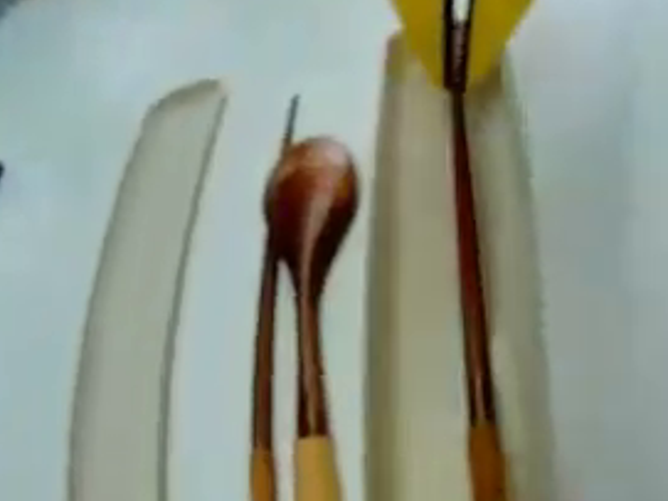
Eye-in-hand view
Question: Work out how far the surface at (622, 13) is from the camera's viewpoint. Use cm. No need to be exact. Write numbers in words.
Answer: Twenty-two centimetres.

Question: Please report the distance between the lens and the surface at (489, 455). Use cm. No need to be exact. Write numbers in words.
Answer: Twelve centimetres.

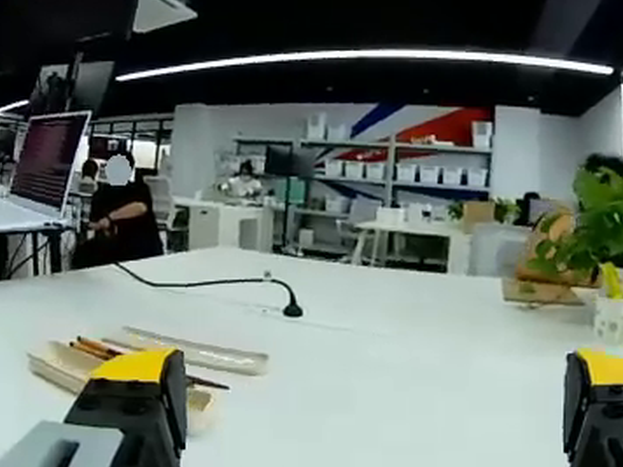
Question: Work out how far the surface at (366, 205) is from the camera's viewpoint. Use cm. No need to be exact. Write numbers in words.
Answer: Five hundred five centimetres.

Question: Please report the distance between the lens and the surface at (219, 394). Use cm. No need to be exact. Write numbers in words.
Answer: Thirty-eight centimetres.

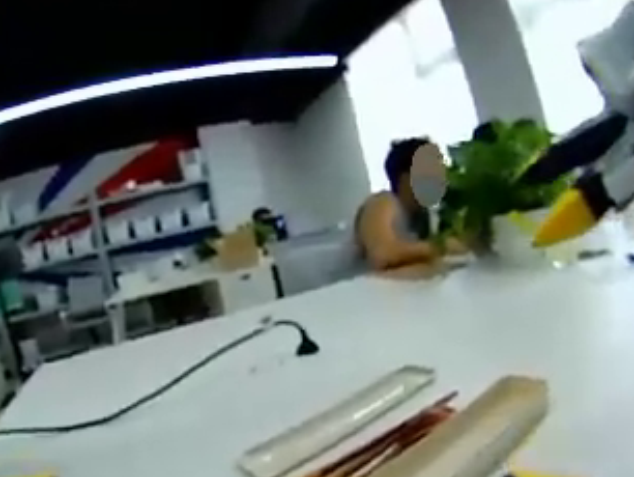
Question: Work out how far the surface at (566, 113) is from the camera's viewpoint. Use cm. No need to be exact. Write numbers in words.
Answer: Two hundred thirty-four centimetres.

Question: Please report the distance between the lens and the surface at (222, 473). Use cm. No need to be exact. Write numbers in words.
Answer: Thirty-three centimetres.

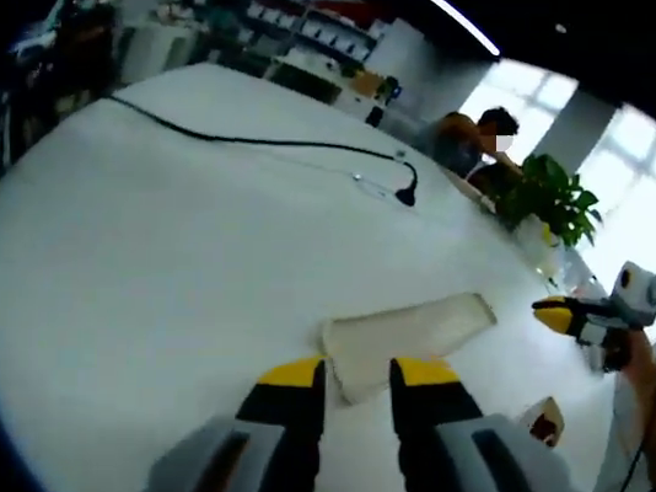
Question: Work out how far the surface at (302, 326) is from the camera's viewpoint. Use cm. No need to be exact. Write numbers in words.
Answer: Sixteen centimetres.

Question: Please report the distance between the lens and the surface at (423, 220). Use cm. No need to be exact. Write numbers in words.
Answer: Thirty-nine centimetres.

